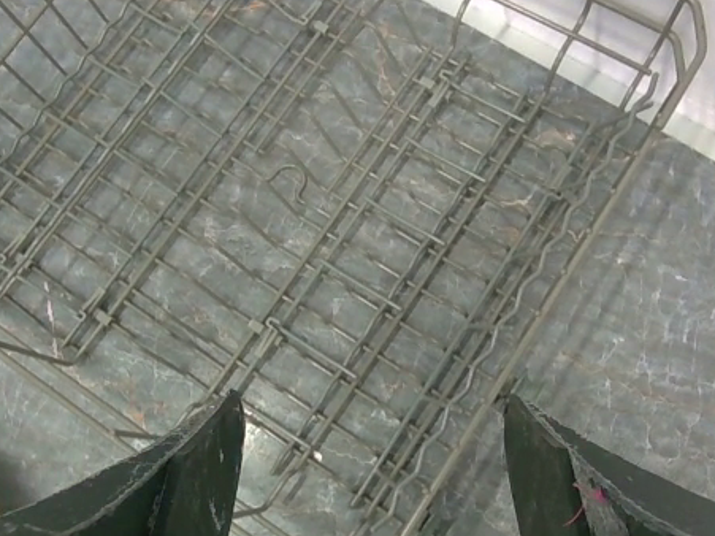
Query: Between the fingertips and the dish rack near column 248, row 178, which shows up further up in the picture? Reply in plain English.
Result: The dish rack near column 248, row 178 is further up in the picture.
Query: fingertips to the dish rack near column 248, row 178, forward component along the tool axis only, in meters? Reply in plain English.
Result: Counting only the direction the gripper points, the dish rack near column 248, row 178 is ahead of the jaw tips by 0.326 m.
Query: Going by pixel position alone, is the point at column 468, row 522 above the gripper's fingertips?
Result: No.
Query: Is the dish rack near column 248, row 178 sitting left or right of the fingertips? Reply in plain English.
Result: Relative to the end effector, the dish rack near column 248, row 178 falls on the left.
